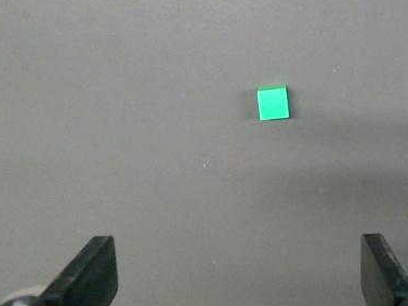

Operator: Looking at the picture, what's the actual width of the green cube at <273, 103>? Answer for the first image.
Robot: 3.4 centimeters
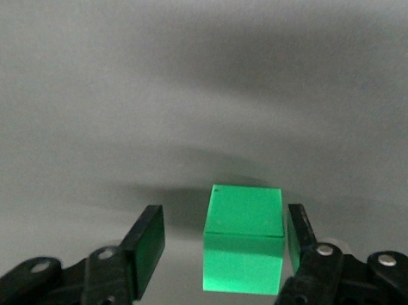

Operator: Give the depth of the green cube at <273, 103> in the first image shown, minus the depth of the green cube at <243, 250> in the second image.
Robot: 37.5 centimeters
